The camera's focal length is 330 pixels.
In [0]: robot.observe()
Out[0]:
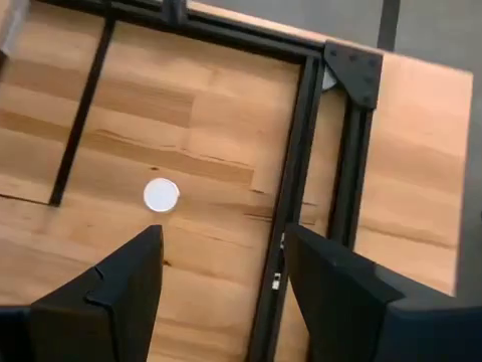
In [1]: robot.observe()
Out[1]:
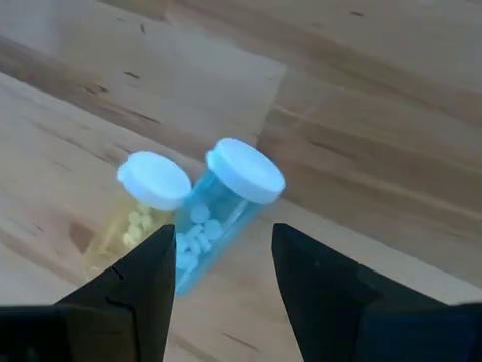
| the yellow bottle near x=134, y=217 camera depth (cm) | 14.7 |
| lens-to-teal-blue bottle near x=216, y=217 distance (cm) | 12.4 |
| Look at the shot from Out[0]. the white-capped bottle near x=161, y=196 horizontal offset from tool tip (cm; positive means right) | -4.6 |
